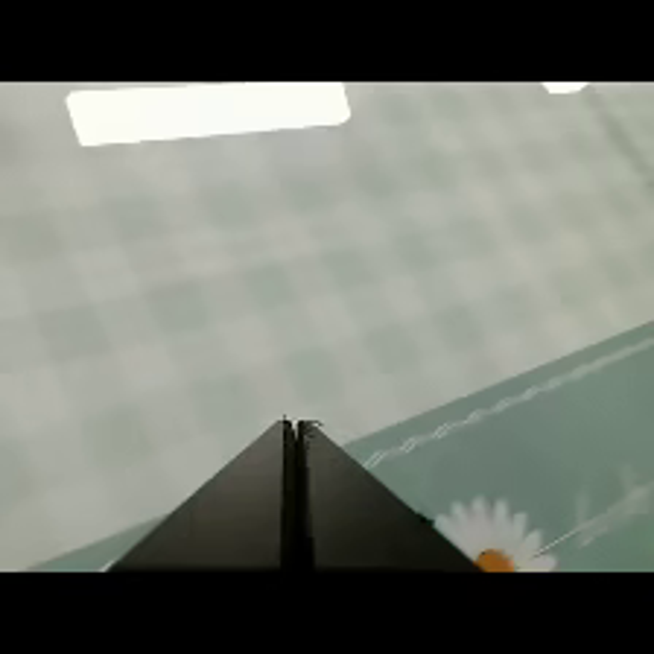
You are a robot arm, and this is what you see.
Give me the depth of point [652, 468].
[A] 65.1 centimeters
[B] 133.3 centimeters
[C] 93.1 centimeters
[A]
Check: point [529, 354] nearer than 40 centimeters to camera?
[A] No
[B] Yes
[A]
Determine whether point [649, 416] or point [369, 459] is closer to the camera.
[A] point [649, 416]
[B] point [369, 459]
[B]
